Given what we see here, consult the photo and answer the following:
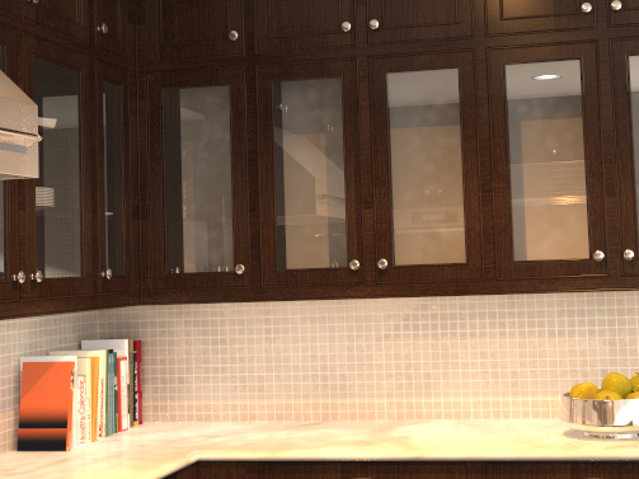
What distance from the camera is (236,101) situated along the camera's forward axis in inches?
148

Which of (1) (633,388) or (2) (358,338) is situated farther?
(2) (358,338)

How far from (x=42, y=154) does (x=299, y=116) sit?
870 mm

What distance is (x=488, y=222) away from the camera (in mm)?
3531

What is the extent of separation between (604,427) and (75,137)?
1790 millimetres

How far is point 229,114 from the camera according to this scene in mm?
3768

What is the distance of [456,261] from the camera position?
11.7ft

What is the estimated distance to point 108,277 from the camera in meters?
3.56

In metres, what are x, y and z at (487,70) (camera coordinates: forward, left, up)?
(3.54, -0.54, 0.54)

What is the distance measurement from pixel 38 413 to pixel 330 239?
106 centimetres

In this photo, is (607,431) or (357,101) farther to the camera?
(357,101)

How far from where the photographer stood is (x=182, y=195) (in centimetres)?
381

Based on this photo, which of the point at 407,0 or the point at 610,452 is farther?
the point at 407,0

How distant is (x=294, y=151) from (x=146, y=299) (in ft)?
2.32

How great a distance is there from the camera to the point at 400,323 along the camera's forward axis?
3.90 meters

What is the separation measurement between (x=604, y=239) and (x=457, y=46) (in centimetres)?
77

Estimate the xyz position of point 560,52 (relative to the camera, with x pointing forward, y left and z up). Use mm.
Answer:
(3478, -762, 589)

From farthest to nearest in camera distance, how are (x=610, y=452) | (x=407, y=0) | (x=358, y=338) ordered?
(x=358, y=338) > (x=407, y=0) > (x=610, y=452)

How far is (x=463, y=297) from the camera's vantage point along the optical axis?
152 inches

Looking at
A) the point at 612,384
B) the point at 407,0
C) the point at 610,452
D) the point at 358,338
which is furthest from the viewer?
the point at 358,338

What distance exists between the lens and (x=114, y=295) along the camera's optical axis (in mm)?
3653

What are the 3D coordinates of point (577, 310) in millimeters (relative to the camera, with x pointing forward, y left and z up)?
(3747, -869, -240)

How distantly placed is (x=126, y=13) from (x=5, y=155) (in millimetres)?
1457
